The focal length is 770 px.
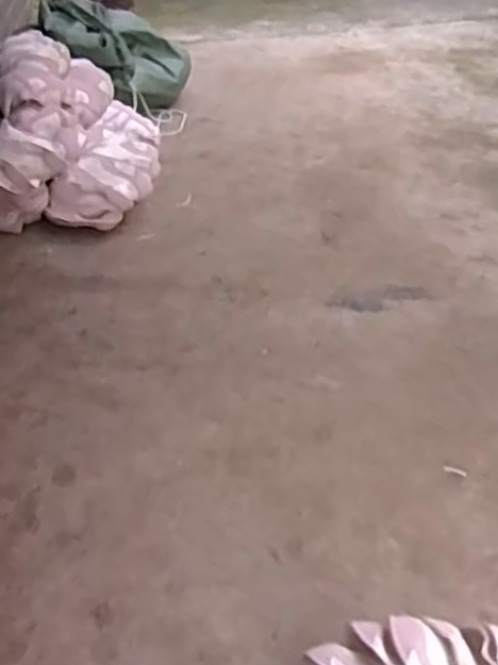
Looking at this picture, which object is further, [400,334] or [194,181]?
[194,181]

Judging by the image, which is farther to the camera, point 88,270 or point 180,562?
point 88,270

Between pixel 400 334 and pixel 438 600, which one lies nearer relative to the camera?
pixel 438 600

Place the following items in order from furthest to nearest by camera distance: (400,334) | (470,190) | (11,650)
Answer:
1. (470,190)
2. (400,334)
3. (11,650)

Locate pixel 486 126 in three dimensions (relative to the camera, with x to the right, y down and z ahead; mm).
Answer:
(694, -619, 2316)

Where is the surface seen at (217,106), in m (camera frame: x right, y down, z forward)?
(-0.103, -0.749, 2.474)

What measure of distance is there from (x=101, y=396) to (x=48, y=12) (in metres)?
1.370

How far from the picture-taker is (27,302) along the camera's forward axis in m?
1.550

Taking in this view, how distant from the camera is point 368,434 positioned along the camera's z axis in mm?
1326

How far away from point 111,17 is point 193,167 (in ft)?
2.036

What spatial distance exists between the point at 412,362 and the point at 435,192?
678 mm

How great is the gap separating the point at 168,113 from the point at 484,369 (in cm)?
139.6

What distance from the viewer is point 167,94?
240.6 cm

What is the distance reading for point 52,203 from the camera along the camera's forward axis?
5.740 ft

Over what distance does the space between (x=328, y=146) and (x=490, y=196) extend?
48.0 centimetres

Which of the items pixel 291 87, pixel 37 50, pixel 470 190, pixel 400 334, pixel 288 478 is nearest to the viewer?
pixel 288 478

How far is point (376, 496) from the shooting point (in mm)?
1220

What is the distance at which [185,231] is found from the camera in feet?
5.919

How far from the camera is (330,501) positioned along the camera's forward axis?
1.211 meters

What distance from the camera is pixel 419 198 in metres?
1.956

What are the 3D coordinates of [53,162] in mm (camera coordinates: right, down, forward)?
(-445, -391, 1687)

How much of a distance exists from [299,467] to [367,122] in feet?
4.501

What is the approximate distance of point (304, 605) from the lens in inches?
42.15
